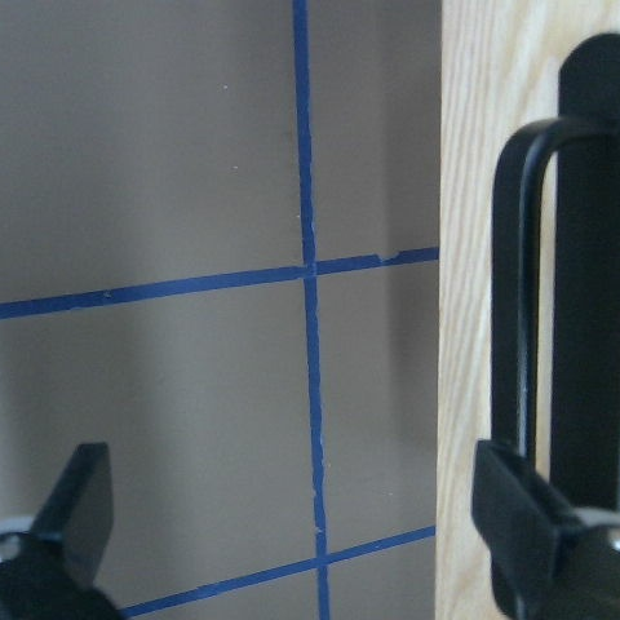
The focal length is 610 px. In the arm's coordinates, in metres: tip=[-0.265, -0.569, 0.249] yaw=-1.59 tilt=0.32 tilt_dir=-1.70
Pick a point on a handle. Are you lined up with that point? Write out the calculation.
Handle: at (585, 323)
Where the gripper would land: (154, 281)
Gap right in the image ~ 0.110 m
Gap up in the image ~ 0.021 m (measured parallel to the ground, though from here the point appears below the landing spot)
Image right, in the arm's axes = (cos(yaw), sin(yaw)) = (cos(-1.59), sin(-1.59)) = (-0.019, -1.000)
Image up, in the arm's axes = (-sin(yaw), cos(yaw)) = (1.000, -0.019)
Move = gap right * image right + gap up * image up = 0.110 * (-0.019, -1.000) + 0.021 * (1.000, -0.019) = (0.019, -0.110) m
Target = tip + move = (-0.265, -0.569) + (0.019, -0.110) = (-0.246, -0.679) m
Length of the move = sqrt(0.019**2 + (-0.110)**2) = 0.112 m
Lined up (within 0.02 m)? 0.112 >= 0.02, so no
